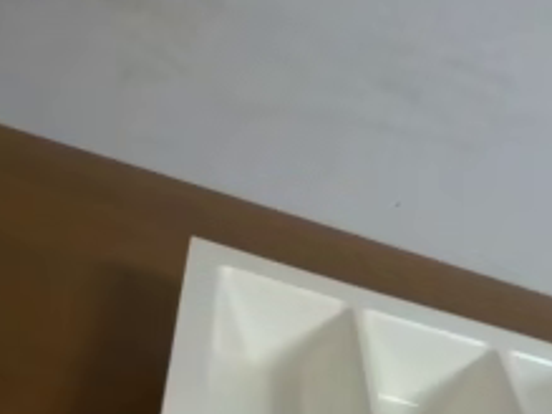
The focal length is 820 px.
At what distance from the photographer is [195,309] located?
37.7cm

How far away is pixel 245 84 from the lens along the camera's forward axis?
61.1 centimetres

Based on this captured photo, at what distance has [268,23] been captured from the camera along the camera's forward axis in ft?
1.951

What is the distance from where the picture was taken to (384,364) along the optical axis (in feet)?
1.447

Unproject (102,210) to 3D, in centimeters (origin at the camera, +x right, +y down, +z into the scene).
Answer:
(-11.7, 0.3, 54.3)

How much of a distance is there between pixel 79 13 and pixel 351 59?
0.196m

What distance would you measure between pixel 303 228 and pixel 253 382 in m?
0.223

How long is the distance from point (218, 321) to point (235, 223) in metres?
0.206

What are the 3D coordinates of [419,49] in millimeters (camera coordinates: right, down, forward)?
(98, -108, 602)

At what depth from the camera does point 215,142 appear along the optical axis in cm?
62.7

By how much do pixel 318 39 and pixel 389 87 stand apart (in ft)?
0.203

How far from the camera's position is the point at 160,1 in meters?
0.588

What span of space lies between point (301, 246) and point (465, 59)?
17.3 cm

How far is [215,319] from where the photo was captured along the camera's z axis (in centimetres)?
39.0

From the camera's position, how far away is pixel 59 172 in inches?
22.53

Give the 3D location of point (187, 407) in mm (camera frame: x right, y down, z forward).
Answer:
(-34, 78, 309)

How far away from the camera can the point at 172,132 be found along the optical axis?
62.3cm
